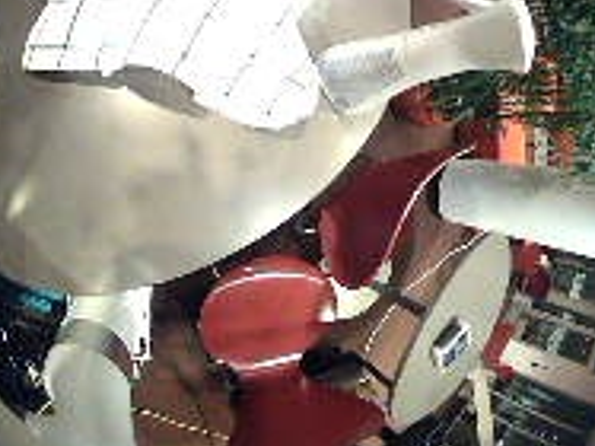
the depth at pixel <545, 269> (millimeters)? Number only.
1852

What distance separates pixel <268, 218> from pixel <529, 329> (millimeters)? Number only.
4047

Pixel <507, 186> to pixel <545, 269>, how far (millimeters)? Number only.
2196

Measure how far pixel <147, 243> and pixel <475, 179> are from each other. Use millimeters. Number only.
1532

